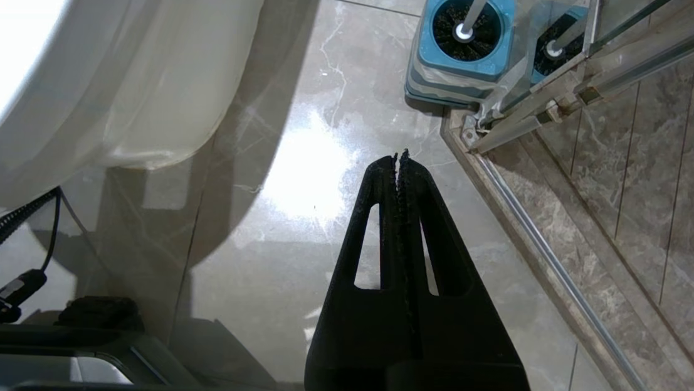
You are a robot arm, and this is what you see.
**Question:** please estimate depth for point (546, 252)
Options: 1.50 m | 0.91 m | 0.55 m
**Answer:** 0.55 m

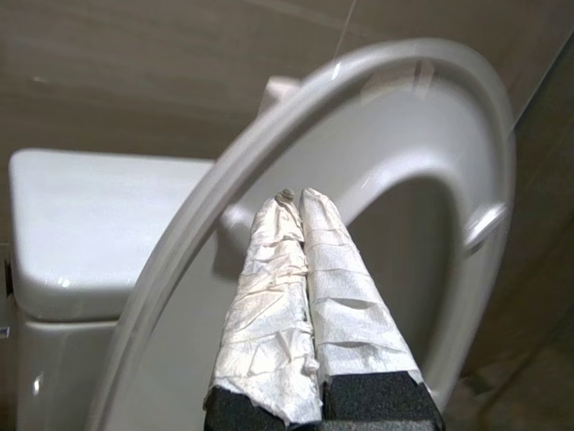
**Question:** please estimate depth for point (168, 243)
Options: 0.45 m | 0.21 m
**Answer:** 0.21 m

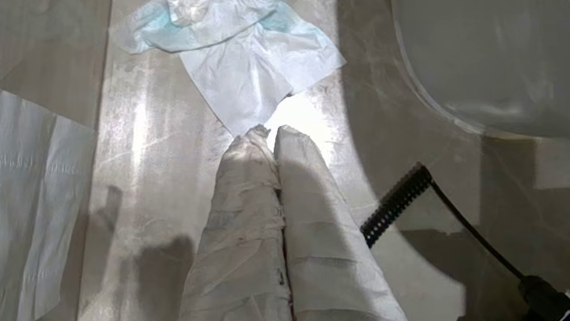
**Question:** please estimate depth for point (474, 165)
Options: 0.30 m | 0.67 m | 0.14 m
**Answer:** 0.67 m

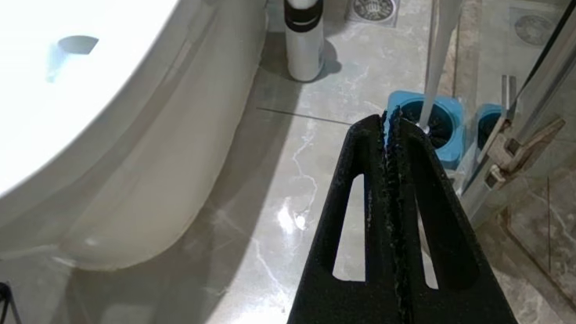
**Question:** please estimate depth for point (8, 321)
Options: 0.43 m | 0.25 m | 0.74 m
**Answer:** 0.74 m

